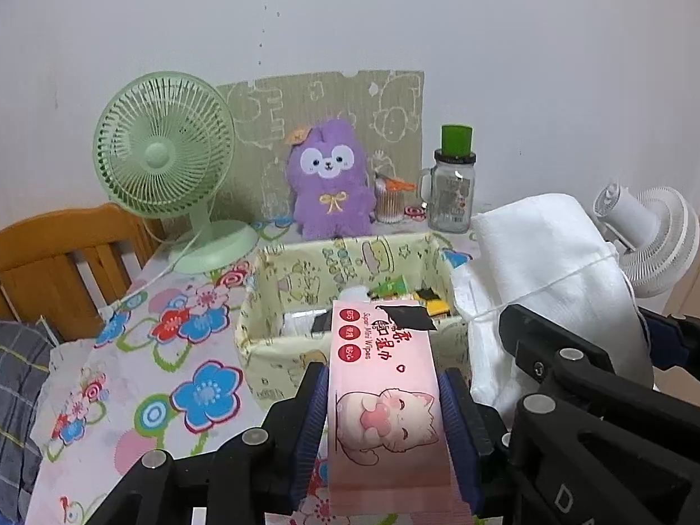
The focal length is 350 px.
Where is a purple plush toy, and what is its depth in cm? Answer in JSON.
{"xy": [326, 166], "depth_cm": 54.6}
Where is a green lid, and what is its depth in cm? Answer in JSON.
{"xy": [456, 136], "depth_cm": 52.0}
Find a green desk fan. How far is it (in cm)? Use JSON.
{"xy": [164, 139], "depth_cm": 35.2}
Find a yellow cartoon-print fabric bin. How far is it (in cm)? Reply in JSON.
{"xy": [294, 277], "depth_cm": 38.5}
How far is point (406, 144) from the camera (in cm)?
64.3
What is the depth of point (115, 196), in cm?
38.2
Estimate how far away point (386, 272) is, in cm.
39.8
